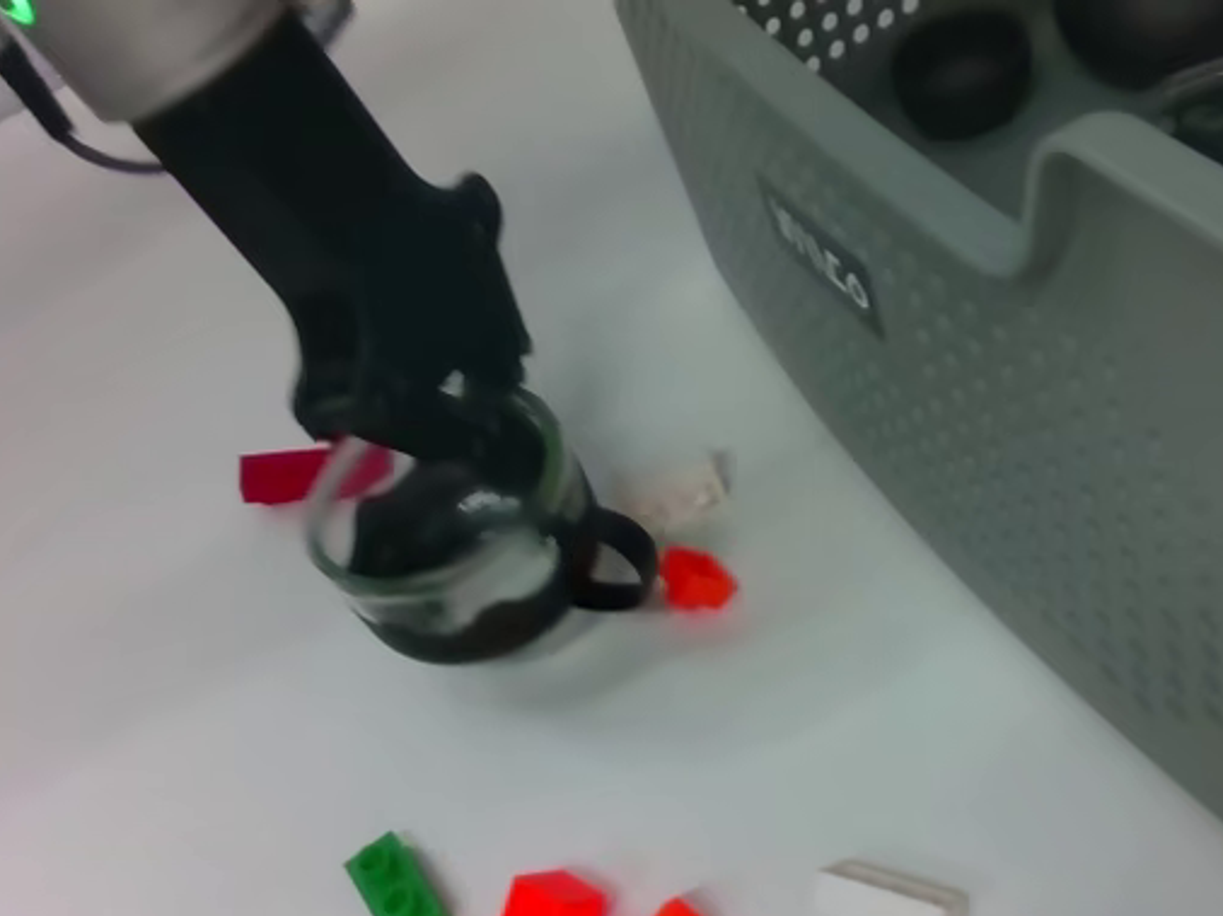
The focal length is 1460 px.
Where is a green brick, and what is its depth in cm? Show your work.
Pixel: (400, 895)
Edge pixels: (374, 910), (425, 878)
Size in pixels = sqrt((425 - 374)**2 + (910 - 878)**2) = 60 px
True size ~ 1.5 cm
Depth = focal length * true size / size in pixels = 1460 * 1.5 / 60 = 36.5 cm
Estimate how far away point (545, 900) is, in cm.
35.7
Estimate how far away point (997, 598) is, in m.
0.37
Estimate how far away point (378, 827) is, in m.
0.41
